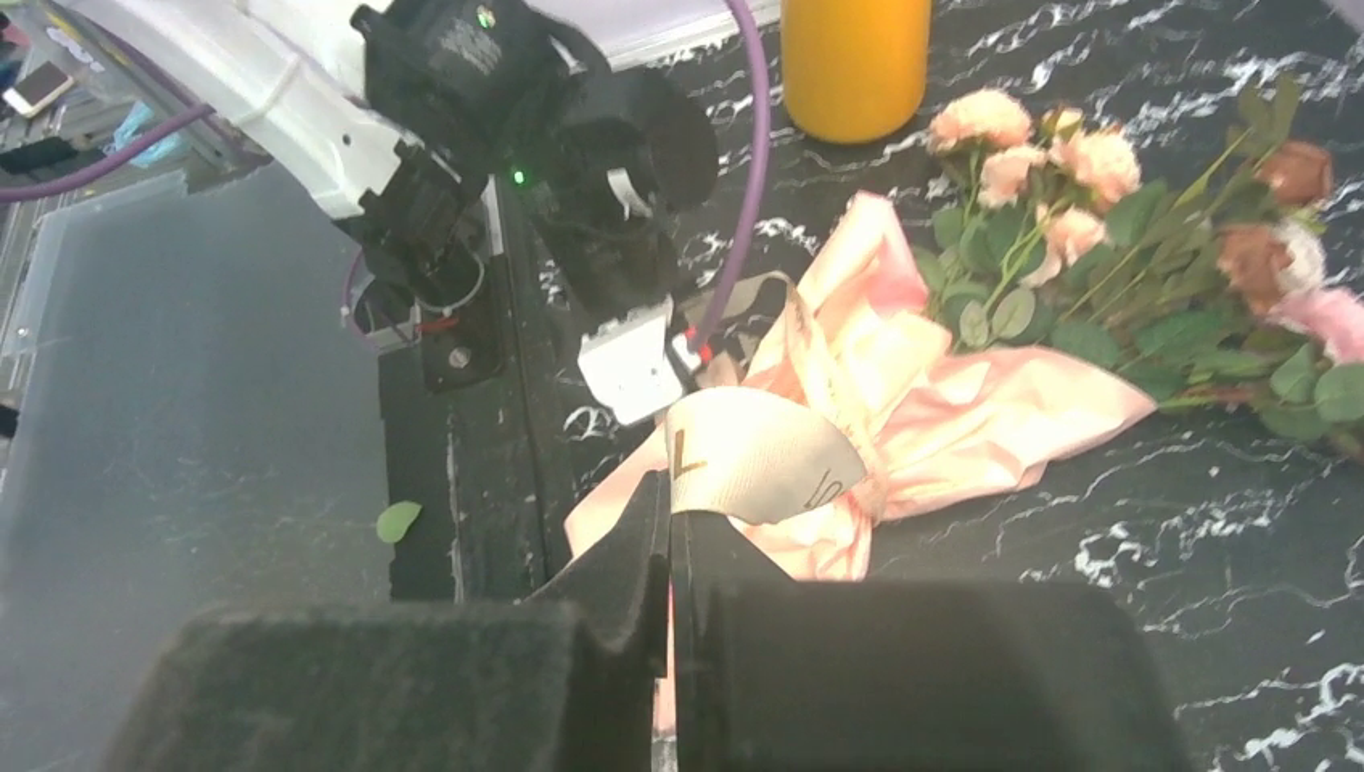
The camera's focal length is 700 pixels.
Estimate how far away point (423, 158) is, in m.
0.503
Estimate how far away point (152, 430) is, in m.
0.626
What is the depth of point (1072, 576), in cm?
42.9
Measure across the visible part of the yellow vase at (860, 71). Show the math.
Physical span ≈ 11.4 cm
Endpoints: (784, 71), (925, 71)
Apparent span = 925 - 784 = 141 px
